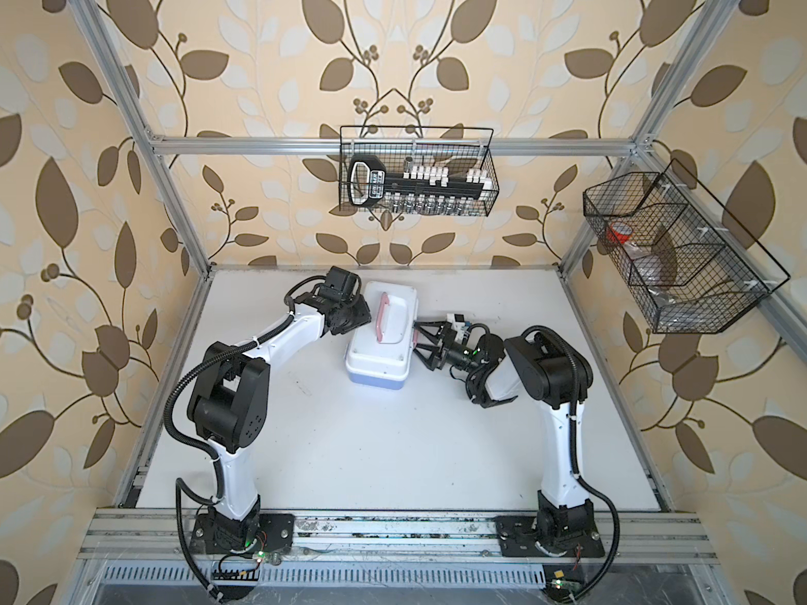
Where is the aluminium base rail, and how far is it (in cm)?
(109, 536), 76.5 cm
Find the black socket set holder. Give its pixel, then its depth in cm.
(415, 189), 85.1 cm
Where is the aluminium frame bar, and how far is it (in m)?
(329, 148), 0.914 m
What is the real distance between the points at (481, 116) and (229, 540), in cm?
104.1
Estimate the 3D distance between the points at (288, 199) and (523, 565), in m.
1.008
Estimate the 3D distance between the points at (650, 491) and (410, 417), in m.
0.530
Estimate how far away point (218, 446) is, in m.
0.541
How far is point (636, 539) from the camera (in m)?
0.770
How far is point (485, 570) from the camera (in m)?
0.723
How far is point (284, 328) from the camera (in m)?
0.604
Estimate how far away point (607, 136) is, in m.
0.924
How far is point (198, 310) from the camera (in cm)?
115.7
